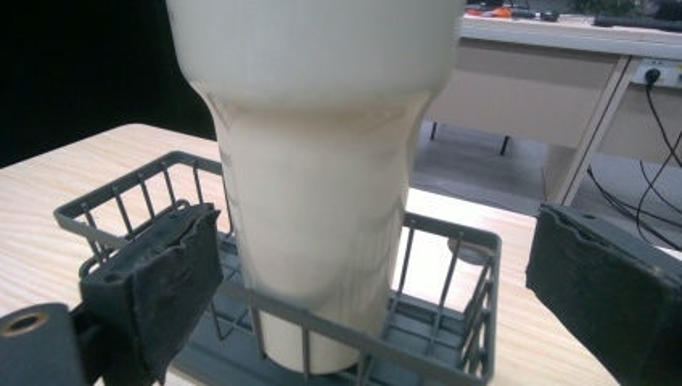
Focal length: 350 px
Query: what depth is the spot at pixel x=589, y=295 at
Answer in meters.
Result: approximately 0.073 m
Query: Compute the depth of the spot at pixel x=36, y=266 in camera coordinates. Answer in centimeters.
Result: approximately 30.5 cm
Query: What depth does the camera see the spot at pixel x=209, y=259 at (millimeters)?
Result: approximately 87 mm
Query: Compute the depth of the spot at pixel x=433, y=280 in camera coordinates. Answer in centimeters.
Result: approximately 30.1 cm
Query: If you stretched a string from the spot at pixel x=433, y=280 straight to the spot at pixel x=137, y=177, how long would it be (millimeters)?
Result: approximately 243 mm
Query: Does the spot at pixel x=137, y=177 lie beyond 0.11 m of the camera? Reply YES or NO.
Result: YES
